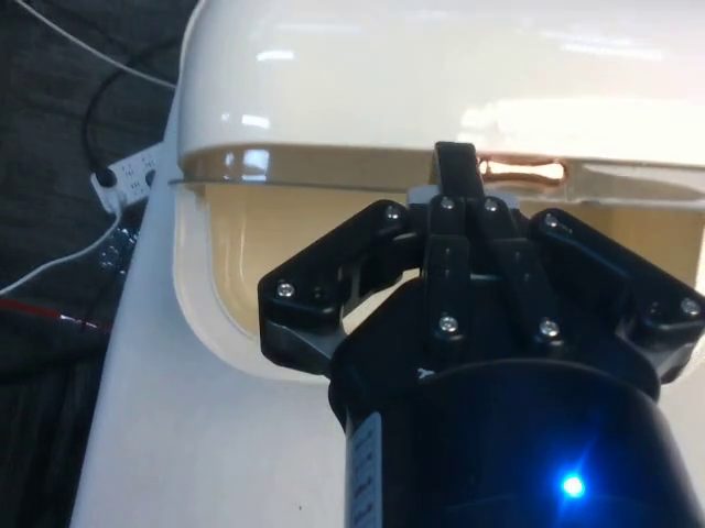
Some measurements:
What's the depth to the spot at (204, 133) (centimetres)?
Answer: 31.2cm
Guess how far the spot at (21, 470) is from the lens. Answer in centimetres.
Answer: 130.2cm
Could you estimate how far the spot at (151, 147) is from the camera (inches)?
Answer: 53.2in
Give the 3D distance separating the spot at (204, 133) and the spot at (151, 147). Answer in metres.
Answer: 1.110m
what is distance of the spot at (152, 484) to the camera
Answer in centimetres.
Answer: 55.4cm
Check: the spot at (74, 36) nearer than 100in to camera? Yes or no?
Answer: yes
